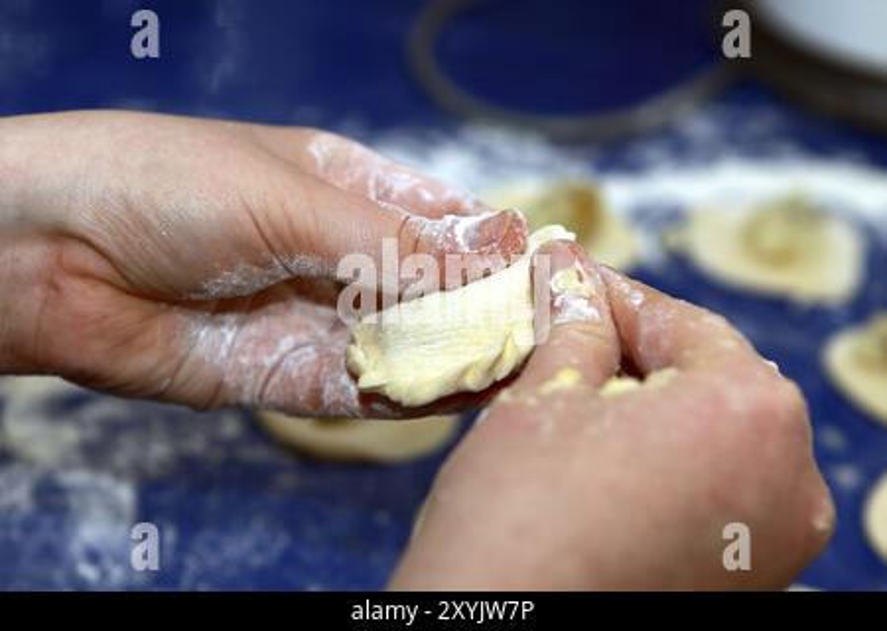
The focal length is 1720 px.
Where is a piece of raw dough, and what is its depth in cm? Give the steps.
Position in the image: (450, 336)
Edge pixels: (357, 385), (572, 237)
Size in pixels = sqrt((572 - 357)**2 + (385 - 237)**2) = 261 px
True size ~ 6.0 cm
Depth = focal length * true size / size in pixels = 1720 * 6.0 / 261 = 39.5 cm
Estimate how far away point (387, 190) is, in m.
0.428
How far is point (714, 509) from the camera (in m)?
0.330
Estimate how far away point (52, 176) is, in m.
0.409
